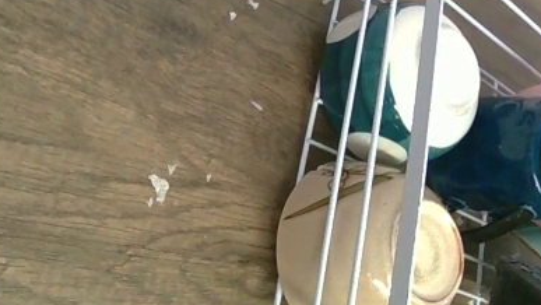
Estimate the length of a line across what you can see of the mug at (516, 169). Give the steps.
True span: about 8.6 cm
Edges: (499, 98), (528, 220)
Span in the image = sqrt((528 - 499)^2 + (220 - 98)^2) = 125 px
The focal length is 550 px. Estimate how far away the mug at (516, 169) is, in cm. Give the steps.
Depth = focal length * true span / span in the image = 550 * 8.6 / 125 = 37.8 cm
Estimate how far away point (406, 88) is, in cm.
33.0
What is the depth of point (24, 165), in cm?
26.2
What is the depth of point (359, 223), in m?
0.282
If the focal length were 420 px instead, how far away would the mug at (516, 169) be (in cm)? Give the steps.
Depth = focal length * true span / span in the image = 420 * 8.6 / 125 = 28.9 cm
